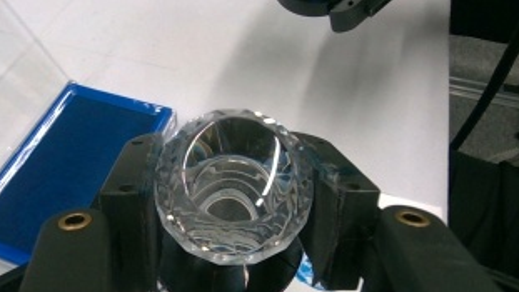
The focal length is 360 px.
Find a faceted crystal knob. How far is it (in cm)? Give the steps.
Location: (247, 177)
Edges: (156, 187), (311, 187)
Span in the image = 311 - 156 = 155 px
Physical span ~ 3.7 cm
Distance from the camera = focal length * physical span / span in the image = 360 * 3.7 / 155 = 8.6 cm
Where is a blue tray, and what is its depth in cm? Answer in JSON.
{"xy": [49, 182], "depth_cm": 22.6}
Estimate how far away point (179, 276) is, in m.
0.10
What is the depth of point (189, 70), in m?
0.30
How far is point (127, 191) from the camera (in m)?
0.08
